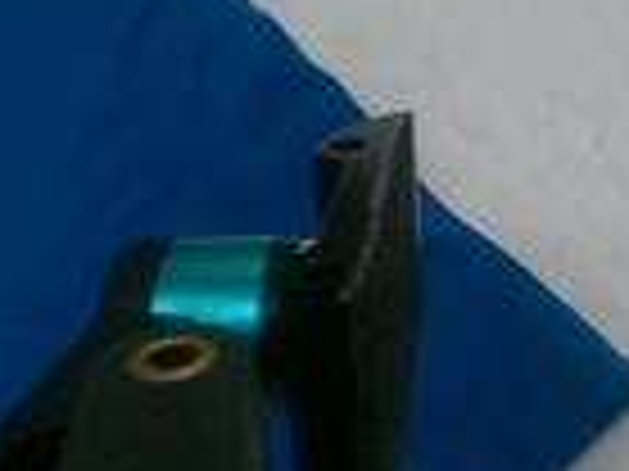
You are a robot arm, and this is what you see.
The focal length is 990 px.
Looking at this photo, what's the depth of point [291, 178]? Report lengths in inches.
Roughly 7.7 in.
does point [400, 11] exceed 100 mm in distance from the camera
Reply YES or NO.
YES.
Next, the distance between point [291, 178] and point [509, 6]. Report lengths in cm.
Roughly 6.5 cm.
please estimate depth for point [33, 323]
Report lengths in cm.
Roughly 19.3 cm.
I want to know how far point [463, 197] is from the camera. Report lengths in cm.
Roughly 18.9 cm.
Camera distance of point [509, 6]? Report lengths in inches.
Roughly 8.4 in.
